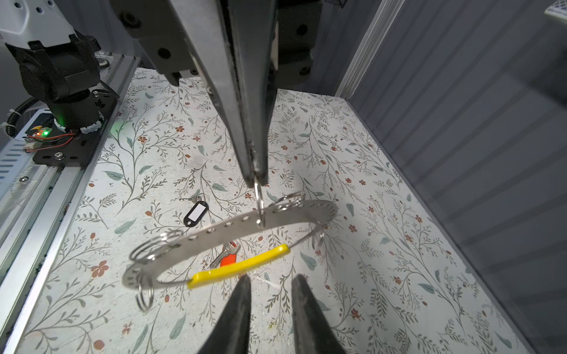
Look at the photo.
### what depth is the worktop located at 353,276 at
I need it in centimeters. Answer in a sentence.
From where the picture was taken, the worktop located at 353,276 is about 34.1 centimeters away.

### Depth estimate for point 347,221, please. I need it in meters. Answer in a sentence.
From the viewpoint of this photo, point 347,221 is 0.411 meters away.

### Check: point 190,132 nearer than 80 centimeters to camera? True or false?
True

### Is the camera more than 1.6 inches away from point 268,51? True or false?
True

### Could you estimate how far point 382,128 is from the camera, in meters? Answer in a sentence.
The distance between the lens and point 382,128 is 0.677 meters.

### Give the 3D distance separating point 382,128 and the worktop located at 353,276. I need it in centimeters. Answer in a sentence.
A string stretched from point 382,128 to the worktop located at 353,276 would measure 51.3 centimeters.

